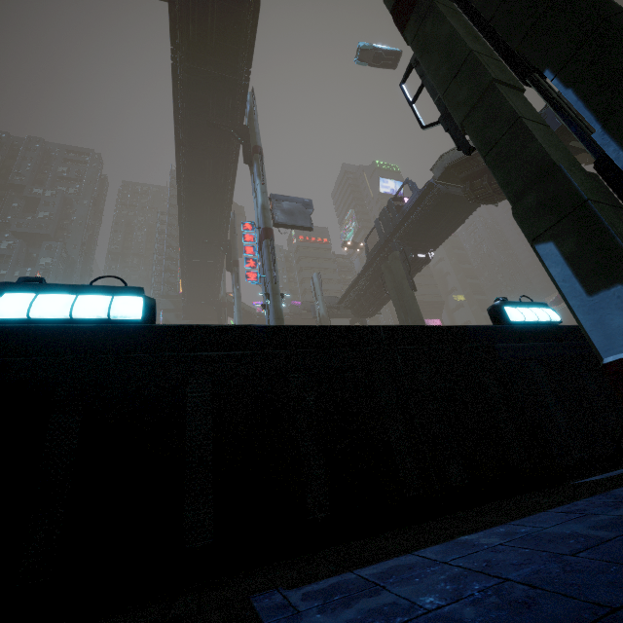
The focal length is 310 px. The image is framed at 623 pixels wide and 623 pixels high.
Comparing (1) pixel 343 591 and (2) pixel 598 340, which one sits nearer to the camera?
(1) pixel 343 591

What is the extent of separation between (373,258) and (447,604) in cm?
3024

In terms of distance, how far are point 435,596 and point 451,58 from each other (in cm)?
769

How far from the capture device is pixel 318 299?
4062 cm

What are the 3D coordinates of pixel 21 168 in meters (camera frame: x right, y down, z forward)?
(-59.38, -29.24, 63.88)

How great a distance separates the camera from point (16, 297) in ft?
8.74

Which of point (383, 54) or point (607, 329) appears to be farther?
point (383, 54)

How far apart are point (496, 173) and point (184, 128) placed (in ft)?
99.4

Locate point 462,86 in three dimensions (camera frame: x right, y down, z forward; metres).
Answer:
(2.68, -4.00, 5.52)

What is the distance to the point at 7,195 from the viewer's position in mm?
61750

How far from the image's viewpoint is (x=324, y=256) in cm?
7475

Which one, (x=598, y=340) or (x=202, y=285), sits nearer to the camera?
(x=598, y=340)

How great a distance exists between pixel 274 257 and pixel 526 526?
61.6 feet

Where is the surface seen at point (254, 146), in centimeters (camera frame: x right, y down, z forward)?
(-472, -1369, 2584)

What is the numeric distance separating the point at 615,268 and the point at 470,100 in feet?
12.2

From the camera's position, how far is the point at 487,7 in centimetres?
508

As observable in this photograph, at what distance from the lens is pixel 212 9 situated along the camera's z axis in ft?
69.2

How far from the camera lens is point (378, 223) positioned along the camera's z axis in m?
30.0

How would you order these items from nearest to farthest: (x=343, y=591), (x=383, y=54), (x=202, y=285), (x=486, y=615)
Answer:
(x=486, y=615) → (x=343, y=591) → (x=383, y=54) → (x=202, y=285)

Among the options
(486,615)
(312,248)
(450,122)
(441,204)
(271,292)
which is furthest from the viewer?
(312,248)

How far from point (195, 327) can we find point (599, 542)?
3.17m

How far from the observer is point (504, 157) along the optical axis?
189 inches

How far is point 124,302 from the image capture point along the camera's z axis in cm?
292
